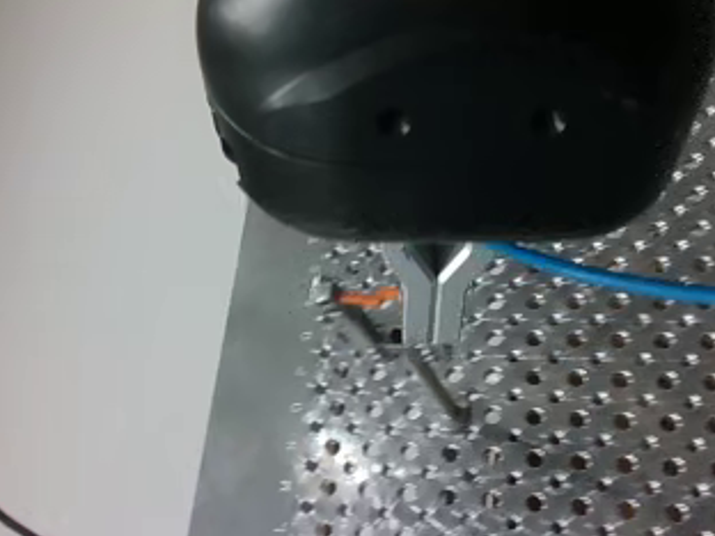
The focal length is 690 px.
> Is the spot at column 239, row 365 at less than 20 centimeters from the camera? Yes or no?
no
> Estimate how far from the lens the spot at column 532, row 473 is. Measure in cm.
32.0
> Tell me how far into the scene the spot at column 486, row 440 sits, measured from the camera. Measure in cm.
33.1
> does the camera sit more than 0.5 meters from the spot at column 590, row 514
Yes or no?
no
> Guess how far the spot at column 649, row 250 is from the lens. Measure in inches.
13.8
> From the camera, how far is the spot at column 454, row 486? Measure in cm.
32.7
